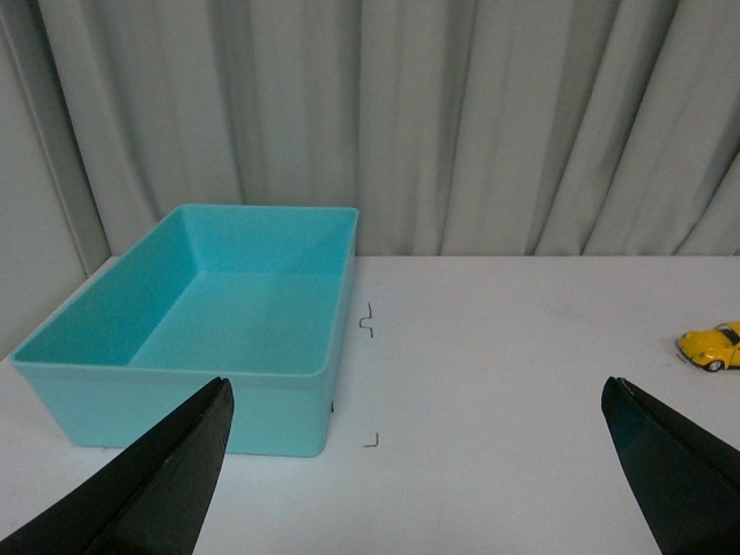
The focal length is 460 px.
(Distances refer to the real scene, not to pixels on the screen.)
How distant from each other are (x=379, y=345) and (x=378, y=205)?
0.19 meters

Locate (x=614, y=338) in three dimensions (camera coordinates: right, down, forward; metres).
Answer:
(0.290, 0.064, 0.544)

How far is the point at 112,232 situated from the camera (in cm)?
61.8

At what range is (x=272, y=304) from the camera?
1.902ft

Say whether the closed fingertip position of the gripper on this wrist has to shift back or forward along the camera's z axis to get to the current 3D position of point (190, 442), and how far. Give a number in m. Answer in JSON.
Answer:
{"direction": "back", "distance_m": 0.021}

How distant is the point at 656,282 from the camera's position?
2.190ft

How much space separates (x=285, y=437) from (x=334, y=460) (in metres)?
0.05

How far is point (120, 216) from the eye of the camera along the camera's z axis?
605mm

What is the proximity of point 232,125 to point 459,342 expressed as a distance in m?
0.38

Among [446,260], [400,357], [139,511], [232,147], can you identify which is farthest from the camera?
[446,260]

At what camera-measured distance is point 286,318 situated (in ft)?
1.82

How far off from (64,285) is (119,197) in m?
0.14

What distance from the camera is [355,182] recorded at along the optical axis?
598 mm

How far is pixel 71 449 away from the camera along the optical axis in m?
0.39

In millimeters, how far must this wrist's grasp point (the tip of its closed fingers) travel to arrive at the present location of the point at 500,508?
310

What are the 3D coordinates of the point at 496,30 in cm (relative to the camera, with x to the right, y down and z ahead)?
(13.6, -27.2, 49.1)

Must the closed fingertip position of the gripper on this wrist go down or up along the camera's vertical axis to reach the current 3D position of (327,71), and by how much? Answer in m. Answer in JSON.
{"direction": "up", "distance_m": 0.265}

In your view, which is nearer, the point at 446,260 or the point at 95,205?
the point at 95,205

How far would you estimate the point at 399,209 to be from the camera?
0.61 metres

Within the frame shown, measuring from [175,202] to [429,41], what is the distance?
14.82 inches

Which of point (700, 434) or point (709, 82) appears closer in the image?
point (700, 434)

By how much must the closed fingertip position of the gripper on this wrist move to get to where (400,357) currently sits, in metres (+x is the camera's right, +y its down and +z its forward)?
(0.025, 0.058, 0.397)

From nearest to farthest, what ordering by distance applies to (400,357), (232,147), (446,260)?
(400,357), (232,147), (446,260)

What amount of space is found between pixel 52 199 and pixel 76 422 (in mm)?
318

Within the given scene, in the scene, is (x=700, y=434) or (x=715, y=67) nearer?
(x=700, y=434)

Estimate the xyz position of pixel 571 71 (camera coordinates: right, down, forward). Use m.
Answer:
(0.238, -0.250, 0.538)

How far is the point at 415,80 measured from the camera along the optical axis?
521 millimetres
